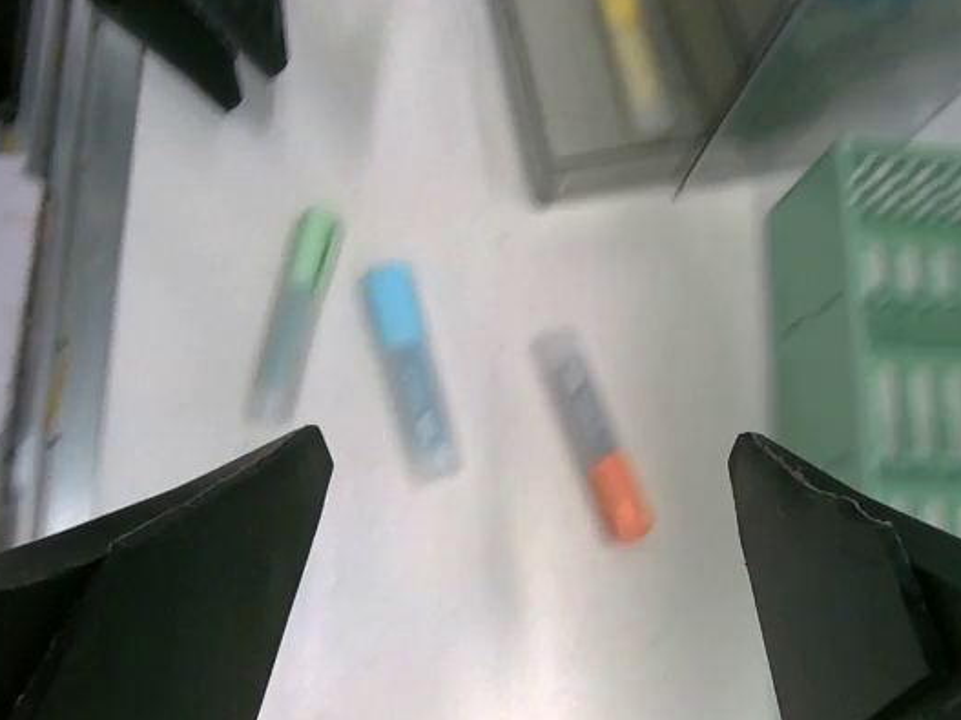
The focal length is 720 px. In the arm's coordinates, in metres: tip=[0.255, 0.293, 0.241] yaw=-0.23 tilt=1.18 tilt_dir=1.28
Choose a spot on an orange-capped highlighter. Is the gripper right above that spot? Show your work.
Orange-capped highlighter: at (613, 482)
Where the gripper would land: (484, 528)
Gap right in the image ≈ 0.064 m
Gap up in the image ≈ 0.023 m
Image right, in the arm's axes = (cos(yaw), sin(yaw)) = (cos(-0.23), sin(-0.23)) = (0.974, -0.228)
Image up, in the arm's axes = (-sin(yaw), cos(yaw)) = (0.228, 0.974)
Move = gap right * image right + gap up * image up = 0.064 * (0.974, -0.228) + 0.023 * (0.228, 0.974) = (0.068, 0.008) m
Target = tip + move = (0.255, 0.293) + (0.068, 0.008) = (0.323, 0.301) m
Length of the move = sqrt(0.068^2 + 0.008^2) = 0.068 m
Lined up (within 0.02 m)? 0.068 >= 0.02, so no
